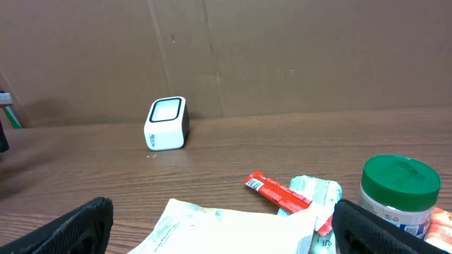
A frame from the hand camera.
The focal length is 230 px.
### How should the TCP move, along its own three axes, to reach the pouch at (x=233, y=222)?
right: 0.4 in, down: 5.7 in and forward: 5.0 in

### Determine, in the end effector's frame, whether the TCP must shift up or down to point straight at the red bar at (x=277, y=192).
down

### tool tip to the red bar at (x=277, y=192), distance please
9.6 in

